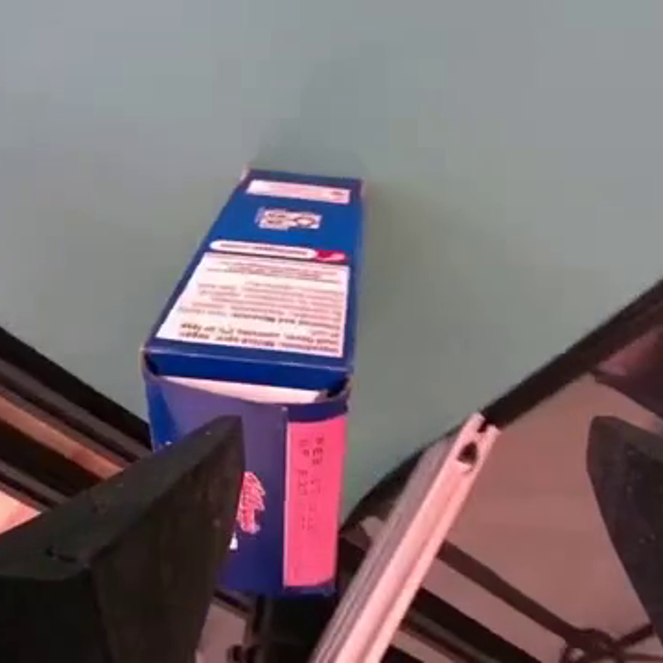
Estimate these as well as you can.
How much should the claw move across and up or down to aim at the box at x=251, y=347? Left 3.2 centimetres and up 1.3 centimetres
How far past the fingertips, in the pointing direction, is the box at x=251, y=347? 1.3 centimetres
